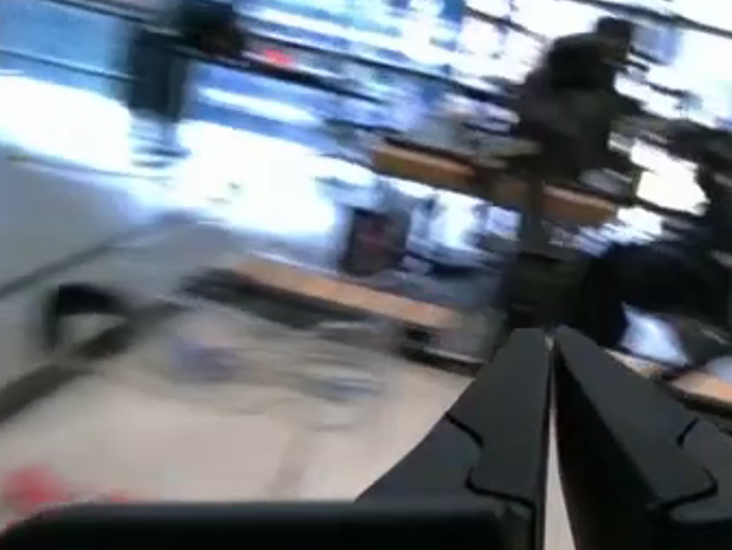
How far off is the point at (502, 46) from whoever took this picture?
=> approximately 3585 mm
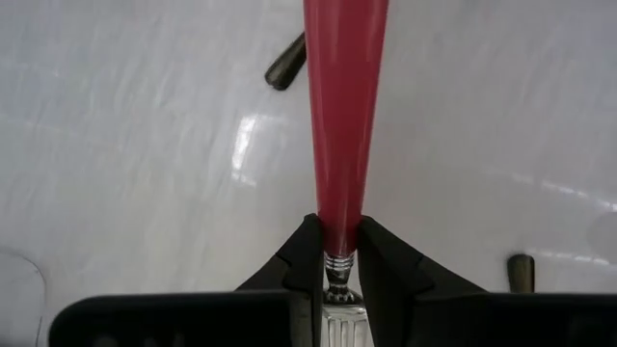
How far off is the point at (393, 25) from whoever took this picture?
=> approximately 258 mm
